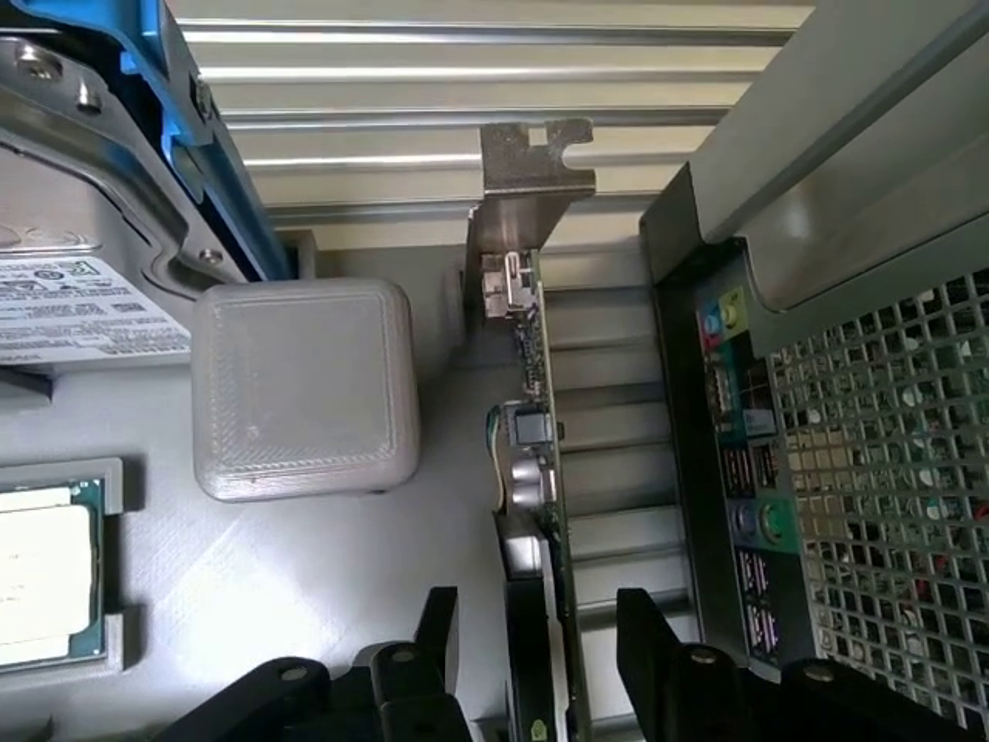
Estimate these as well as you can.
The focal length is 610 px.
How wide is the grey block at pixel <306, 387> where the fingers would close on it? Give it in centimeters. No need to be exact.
~3 centimeters
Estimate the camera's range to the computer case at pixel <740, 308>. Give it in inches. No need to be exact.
~8 inches
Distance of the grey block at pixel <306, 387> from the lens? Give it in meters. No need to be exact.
~0.08 meters
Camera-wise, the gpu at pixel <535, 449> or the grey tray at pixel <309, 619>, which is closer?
The gpu
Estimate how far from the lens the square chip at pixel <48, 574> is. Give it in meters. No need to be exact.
~0.18 meters
